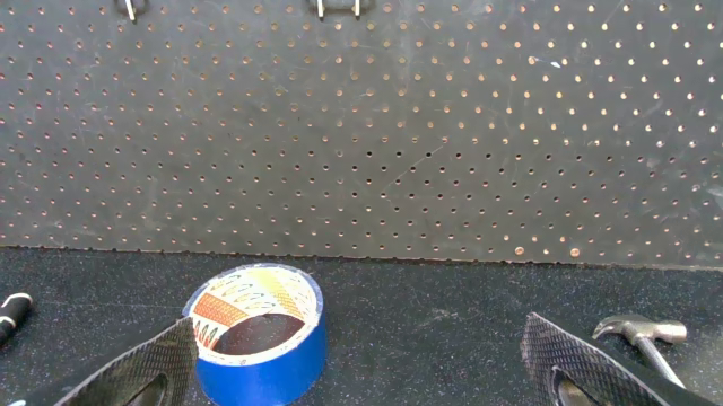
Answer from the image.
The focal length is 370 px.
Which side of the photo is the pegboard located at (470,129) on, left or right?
Right

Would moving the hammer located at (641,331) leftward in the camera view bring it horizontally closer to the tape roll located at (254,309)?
Yes

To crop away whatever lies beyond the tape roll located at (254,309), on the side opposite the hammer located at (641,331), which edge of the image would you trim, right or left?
Left

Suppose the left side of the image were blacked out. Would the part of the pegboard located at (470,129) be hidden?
No

